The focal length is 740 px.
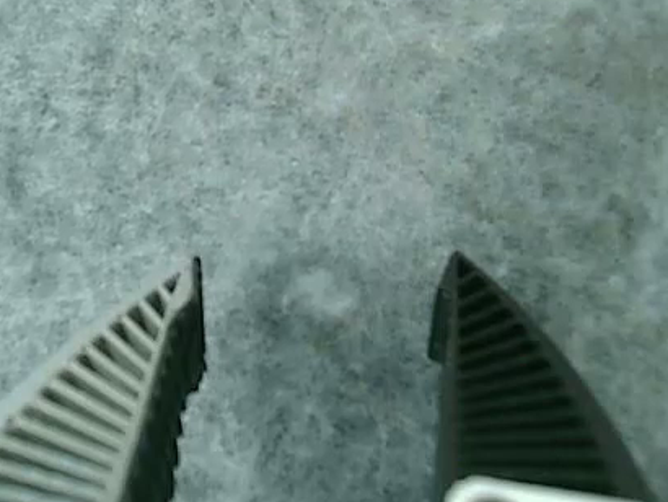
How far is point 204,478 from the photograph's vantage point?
0.127 m

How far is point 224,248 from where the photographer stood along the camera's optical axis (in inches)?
5.06

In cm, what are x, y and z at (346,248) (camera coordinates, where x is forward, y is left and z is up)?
(13.0, -0.2, 0.0)

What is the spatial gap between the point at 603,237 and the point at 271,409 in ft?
0.212

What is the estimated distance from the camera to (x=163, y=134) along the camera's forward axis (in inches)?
5.07

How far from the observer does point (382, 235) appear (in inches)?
5.16

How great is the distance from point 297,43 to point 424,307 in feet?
0.171

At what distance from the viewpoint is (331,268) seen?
130mm

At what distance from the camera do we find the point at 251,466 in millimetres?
127

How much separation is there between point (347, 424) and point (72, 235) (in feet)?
0.188

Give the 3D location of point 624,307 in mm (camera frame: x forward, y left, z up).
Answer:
(133, -49, -9)

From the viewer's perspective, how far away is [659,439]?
0.132 m

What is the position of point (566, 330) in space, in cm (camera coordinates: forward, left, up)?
(13.2, -3.9, -1.3)

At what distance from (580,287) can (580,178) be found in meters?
0.019

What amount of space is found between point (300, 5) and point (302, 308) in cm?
5.5

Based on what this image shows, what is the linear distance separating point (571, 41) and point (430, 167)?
3.4cm

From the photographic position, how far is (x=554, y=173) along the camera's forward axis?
0.439 ft

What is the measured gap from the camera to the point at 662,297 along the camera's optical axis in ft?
0.439
